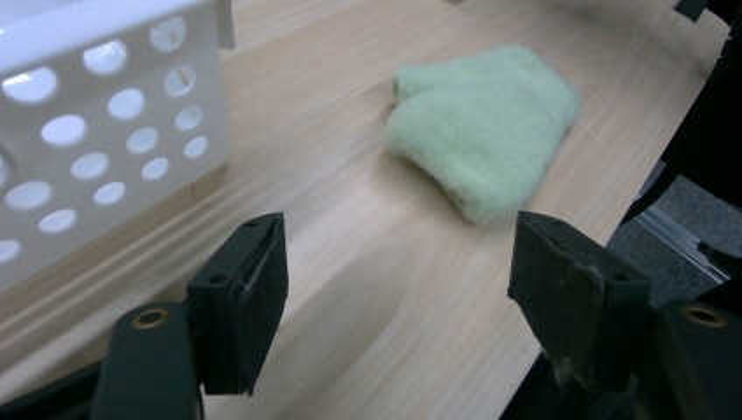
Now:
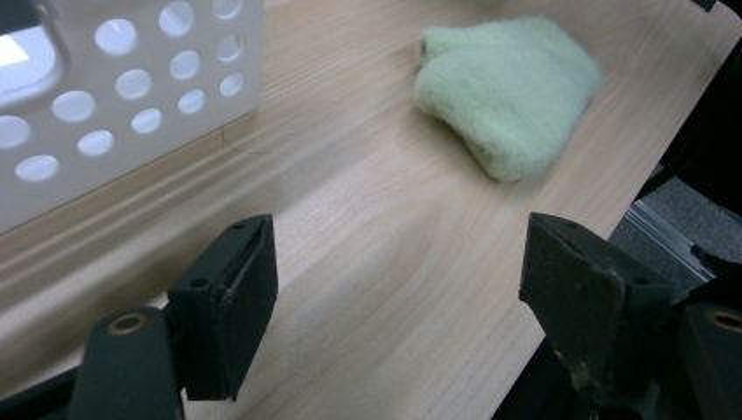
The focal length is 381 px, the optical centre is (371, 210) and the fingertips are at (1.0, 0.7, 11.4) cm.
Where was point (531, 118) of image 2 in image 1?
[502, 159]
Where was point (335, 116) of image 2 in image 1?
[307, 163]
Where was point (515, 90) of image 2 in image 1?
[486, 131]
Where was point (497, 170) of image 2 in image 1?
[470, 214]
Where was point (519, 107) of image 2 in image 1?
[490, 149]
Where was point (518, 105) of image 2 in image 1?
[489, 147]
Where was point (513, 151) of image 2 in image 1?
[484, 196]
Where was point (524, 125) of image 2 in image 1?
[495, 167]
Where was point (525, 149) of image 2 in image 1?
[497, 193]
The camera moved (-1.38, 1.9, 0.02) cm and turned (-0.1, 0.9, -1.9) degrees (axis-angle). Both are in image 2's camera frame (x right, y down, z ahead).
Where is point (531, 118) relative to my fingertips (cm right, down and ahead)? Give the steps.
Same point in image 1: (502, 159)
Lens distortion: small
Corrected for the turn = (502, 159) rotated by (0.1, -0.9, 1.9) degrees = (497, 163)
Shift in y = 163 − 118 = 45 px
Pixels from centre = 163 − 210 = -47 px
Depth = (focal length × move down − pixels from centre × move ahead) / shift = (381 × 1.9 − (-47) × 0.02) / 45 = (723.9 − (-0.94)) / 45 = 724.84 / 45 = 16.1 cm
Right of the camera = (x − centre x) × depth / focal length = (531 − 371) × 16.1 / 381 = 6.8 cm
Down from the camera = (y − centre y) × depth / focal length = (118 − 210) × 16.1 / 381 = -3.9 cm
From the fingertips = (right, down, depth) − fingertips = (6.8, -3.9, 16.1) − (1.0, 0.7, 11.4) = (5.8, -4.6, 4.7) cm
Between the fingers? no
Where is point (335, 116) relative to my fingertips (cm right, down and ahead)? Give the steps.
Same point in image 1: (307, 163)
Lens distortion: small
Corrected for the turn = (307, 163) rotated by (0.1, -0.9, 1.9) degrees = (302, 160)
Shift in y = 160 − 116 = 44 px
Pixels from centre = 160 − 210 = -50 px
Depth = (focal length × move down − pixels from centre × move ahead) / shift = (381 × 1.9 − (-50) × 0.02) / 44 = (723.9 − (-1)) / 44 = 724.9 / 44 = 16.5 cm
Right of the camera = (x − centre x) × depth / focal length = (335 − 371) × 16.5 / 381 = -1.6 cm
Down from the camera = (y − centre y) × depth / focal length = (116 − 210) × 16.5 / 381 = -4.1 cm
From the fingertips = (right, down, depth) − fingertips = (-1.6, -4.1, 16.5) − (1.0, 0.7, 11.4) = (-2.6, -4.8, 5.1) cm
Between the fingers? no
